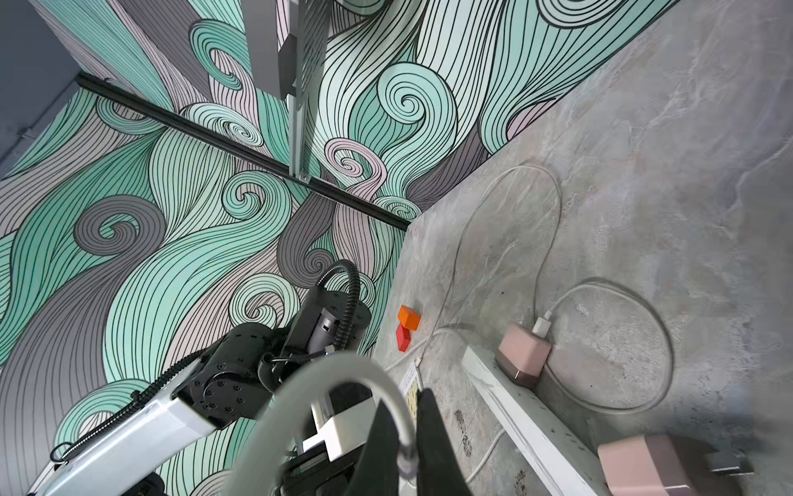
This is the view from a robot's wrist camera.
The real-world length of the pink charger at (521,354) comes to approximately 6.5 cm.
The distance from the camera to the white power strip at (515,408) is 23.4 cm.
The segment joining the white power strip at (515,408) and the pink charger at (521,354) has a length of 4.8 cm.
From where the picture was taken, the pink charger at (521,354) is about 26.7 cm away.
